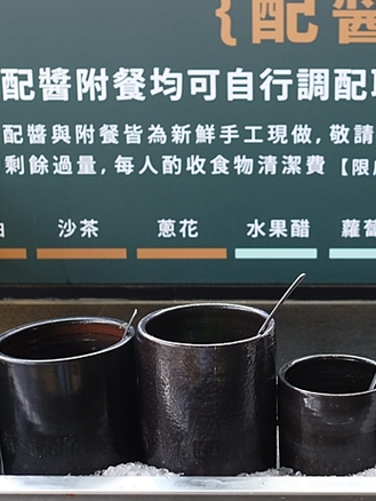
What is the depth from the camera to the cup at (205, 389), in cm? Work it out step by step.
Edges: (208, 302), (209, 476)
True size across the view ≈ 17.0 cm
Apparent size = √((209 − 208)² + (476 − 302)²) = 174 px
Focal length ≈ 940 px
Distance from the camera = focal length × true size / apparent size = 940 × 17.0 / 174 = 91.8 cm
